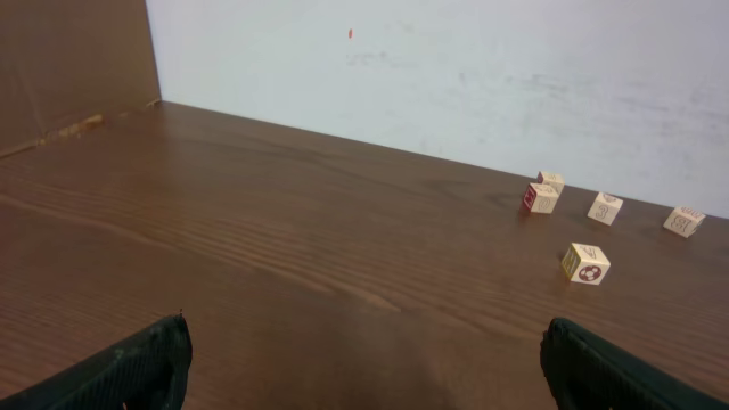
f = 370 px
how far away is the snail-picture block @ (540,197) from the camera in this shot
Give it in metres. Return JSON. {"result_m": 0.486}
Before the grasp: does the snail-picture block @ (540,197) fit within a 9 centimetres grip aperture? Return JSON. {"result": true}
